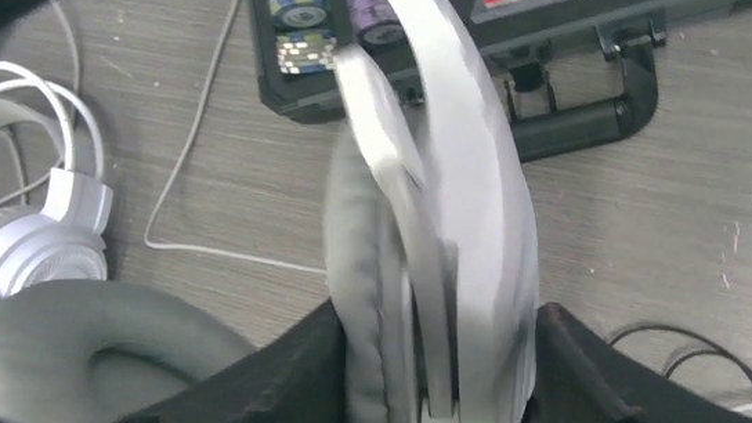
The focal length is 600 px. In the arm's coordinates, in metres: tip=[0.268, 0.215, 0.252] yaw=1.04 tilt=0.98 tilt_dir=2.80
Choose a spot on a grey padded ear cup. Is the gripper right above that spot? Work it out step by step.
Grey padded ear cup: at (357, 255)
Spot straight below the gripper: (442, 314)
Error right in the image: about -0.008 m
Error up in the image: about 0.014 m
Image right, in the arm's axes = (cos(yaw), sin(yaw)) = (cos(1.04), sin(1.04)) = (0.506, 0.862)
Image up, in the arm's axes = (-sin(yaw), cos(yaw)) = (-0.862, 0.506)
Move = error right * image right + error up * image up = -0.008 * (0.506, 0.862) + 0.014 * (-0.862, 0.506) = (-0.016, 0.000) m
New position = tip + move = (0.268, 0.215) + (-0.016, 0.000) = (0.252, 0.215) m
Length of the move = sqrt((-0.016)^2 + 0.000^2) = 0.016 m
Lined up (within 0.02 m)? 0.016 < 0.02, so yes
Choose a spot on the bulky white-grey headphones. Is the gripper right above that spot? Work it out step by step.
Bulky white-grey headphones: at (36, 242)
Spot straight below the gripper: (442, 314)
Error right in the image: about -0.328 m
Error up in the image: about 0.038 m
Image right, in the arm's axes = (cos(yaw), sin(yaw)) = (cos(1.04), sin(1.04)) = (0.506, 0.862)
Image up, in the arm's axes = (-sin(yaw), cos(yaw)) = (-0.862, 0.506)
Move = error right * image right + error up * image up = -0.328 * (0.506, 0.862) + 0.038 * (-0.862, 0.506) = (-0.199, -0.264) m
New position = tip + move = (0.268, 0.215) + (-0.199, -0.264) = (0.069, -0.049) m
Length of the move = sqrt((-0.199)^2 + (-0.264)^2) = 0.331 m
Lined up (within 0.02 m)? 0.331 >= 0.02, so no
